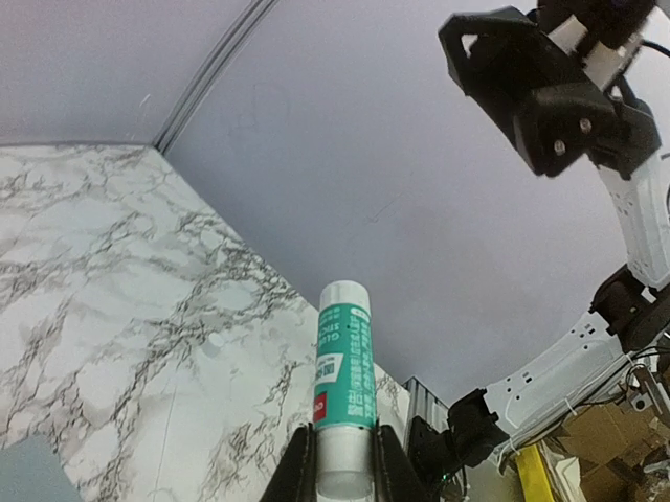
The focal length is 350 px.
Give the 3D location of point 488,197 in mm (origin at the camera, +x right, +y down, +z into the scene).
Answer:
(255, -106, 572)

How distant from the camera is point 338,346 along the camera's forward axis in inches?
4.37

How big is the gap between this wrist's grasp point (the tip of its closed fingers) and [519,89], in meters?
0.222

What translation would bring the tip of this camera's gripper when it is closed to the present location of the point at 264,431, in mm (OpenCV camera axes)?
(-84, 133, 250)

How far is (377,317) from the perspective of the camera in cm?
66.6

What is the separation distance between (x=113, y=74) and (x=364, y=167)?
468 millimetres

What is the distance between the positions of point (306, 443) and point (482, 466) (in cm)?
67.1

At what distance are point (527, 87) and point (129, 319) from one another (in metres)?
0.408

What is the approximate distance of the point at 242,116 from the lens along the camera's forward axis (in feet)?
2.119

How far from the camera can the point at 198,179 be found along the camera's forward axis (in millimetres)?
692

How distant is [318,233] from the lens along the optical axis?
658 millimetres

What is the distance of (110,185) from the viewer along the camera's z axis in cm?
44.8

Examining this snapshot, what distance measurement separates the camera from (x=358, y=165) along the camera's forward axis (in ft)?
2.019

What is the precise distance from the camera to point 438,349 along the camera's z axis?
0.656m

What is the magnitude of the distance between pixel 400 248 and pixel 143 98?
1.825ft

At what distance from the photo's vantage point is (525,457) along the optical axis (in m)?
0.645

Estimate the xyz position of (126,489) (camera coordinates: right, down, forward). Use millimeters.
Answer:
(-166, 179, 197)

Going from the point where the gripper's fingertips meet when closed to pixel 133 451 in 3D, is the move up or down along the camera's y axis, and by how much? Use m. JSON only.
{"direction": "down", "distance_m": 0.106}

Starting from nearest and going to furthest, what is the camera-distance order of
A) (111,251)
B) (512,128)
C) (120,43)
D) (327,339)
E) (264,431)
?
(327,339), (512,128), (264,431), (111,251), (120,43)

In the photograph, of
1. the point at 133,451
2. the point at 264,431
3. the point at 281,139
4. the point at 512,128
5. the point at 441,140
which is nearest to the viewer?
the point at 512,128

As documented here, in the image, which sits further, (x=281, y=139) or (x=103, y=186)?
(x=281, y=139)

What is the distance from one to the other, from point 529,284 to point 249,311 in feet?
1.593

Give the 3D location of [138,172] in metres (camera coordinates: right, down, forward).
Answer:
(-0.347, -0.147, 0.526)

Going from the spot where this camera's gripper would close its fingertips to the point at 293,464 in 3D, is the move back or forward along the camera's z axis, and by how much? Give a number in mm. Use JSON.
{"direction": "back", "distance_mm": 21}

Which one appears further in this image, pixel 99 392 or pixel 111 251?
pixel 111 251

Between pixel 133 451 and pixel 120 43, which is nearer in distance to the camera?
pixel 133 451

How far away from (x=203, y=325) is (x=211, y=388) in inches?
3.48
